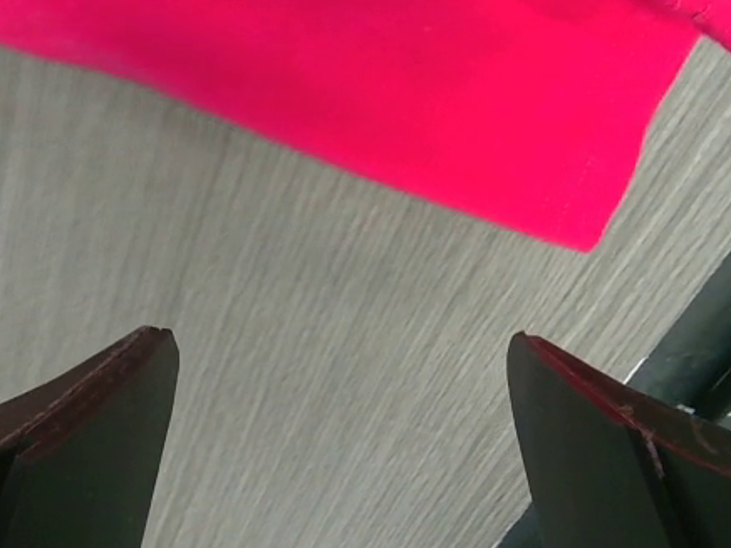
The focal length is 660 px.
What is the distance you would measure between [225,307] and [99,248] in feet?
0.152

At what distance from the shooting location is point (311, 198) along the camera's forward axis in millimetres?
209

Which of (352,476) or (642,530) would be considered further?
(352,476)

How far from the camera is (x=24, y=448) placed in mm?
81

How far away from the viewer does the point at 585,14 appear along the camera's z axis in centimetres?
17.6

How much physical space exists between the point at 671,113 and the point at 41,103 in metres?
0.189

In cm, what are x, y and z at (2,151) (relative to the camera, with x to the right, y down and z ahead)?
(-11.4, -3.8, 20.2)

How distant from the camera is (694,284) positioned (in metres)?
0.223

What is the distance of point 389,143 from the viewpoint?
194mm

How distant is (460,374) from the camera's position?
244mm

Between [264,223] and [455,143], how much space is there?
0.218 ft

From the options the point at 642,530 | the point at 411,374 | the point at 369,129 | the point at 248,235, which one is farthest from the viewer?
the point at 411,374

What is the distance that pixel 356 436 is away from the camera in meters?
0.259

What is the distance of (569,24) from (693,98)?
1.82 inches

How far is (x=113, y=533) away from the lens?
108 millimetres

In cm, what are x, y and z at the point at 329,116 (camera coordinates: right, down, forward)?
(-1.0, -4.6, 18.9)

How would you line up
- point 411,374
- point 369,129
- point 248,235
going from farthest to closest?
point 411,374 → point 248,235 → point 369,129

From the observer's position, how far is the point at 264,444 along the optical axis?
26.2cm

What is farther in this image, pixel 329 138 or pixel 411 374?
pixel 411 374

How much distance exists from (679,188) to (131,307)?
187mm

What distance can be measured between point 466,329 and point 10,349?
0.548 ft

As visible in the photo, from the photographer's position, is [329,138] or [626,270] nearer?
[329,138]

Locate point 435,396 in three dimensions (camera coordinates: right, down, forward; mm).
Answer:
(26, 46, 249)
